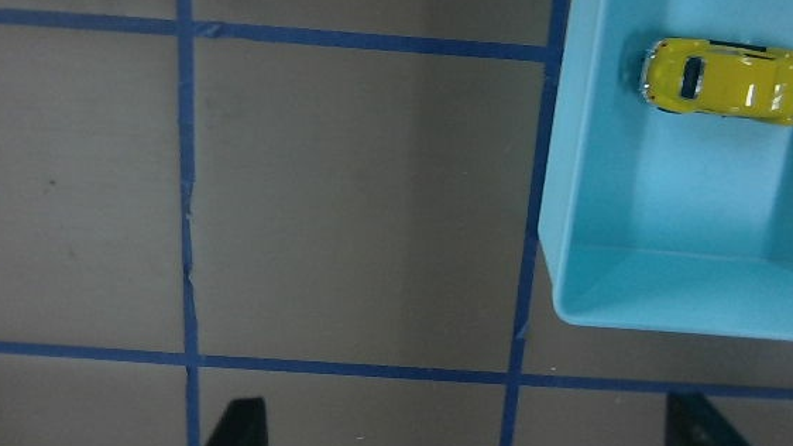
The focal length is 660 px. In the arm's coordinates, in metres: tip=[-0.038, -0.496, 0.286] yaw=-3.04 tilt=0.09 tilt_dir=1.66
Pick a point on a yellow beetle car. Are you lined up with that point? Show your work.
Yellow beetle car: pixel (690, 74)
Where the gripper would land: (431, 170)
Offset right in the picture ≈ 0.156 m
Offset up in the picture ≈ 0.063 m
Picture right, in the arm's axes = (cos(yaw), sin(yaw)) = (cos(-3.04), sin(-3.04)) = (-0.995, -0.101)
Picture up, in the arm's axes = (-sin(yaw), cos(yaw)) = (0.101, -0.995)
Move = offset right * picture right + offset up * picture up = 0.156 * (-0.995, -0.101) + 0.063 * (0.101, -0.995) = (-0.149, -0.078) m
Goal = tip + move = (-0.038, -0.496) + (-0.149, -0.078) = (-0.187, -0.574) m
Length of the move = sqrt((-0.149)^2 + (-0.078)^2) = 0.168 m
Lined up (within 0.02 m)? 0.168 >= 0.02, so no
